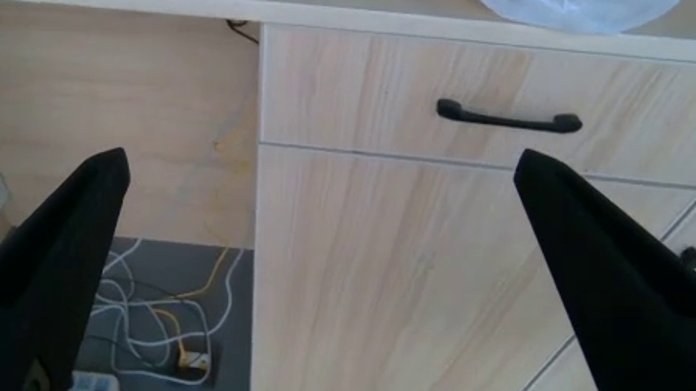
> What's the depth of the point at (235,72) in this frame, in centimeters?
98.9
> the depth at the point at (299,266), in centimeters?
65.5
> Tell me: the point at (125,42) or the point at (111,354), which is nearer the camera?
point at (125,42)
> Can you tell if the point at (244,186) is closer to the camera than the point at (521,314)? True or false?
false
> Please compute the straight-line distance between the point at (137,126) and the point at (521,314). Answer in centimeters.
83.6
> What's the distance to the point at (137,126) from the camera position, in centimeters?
108.4
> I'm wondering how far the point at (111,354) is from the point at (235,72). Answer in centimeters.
70.6
